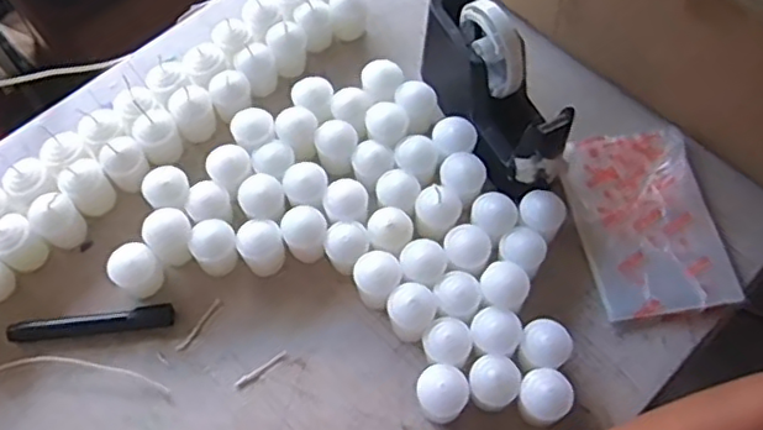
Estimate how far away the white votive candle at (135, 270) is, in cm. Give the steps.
Edges: (114, 250), (157, 292)
True size parallel to the image plane: about 5.1 cm
Size in pixels = sqrt((157 - 114)^2 + (292 - 250)^2) = 60 px
Focal length: about 700 px
Distance from the camera = focal length * true size / size in pixels = 700 * 5.1 / 60 = 59.5 cm
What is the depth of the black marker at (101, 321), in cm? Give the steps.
Edges: (6, 335), (174, 313)
True size parallel to the image plane: about 14.0 cm
Size in pixels = sqrt((174 - 6)^2 + (335 - 313)^2) = 169 px
Distance from the camera = focal length * true size / size in pixels = 700 * 14.0 / 169 = 58.0 cm
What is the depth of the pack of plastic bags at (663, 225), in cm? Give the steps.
Edges: (613, 135), (676, 313)
True size parallel to the image plane: about 16.7 cm
Size in pixels = sqrt((676 - 613)^2 + (313 - 135)^2) = 189 px
Distance from the camera = focal length * true size / size in pixels = 700 * 16.7 / 189 = 61.9 cm
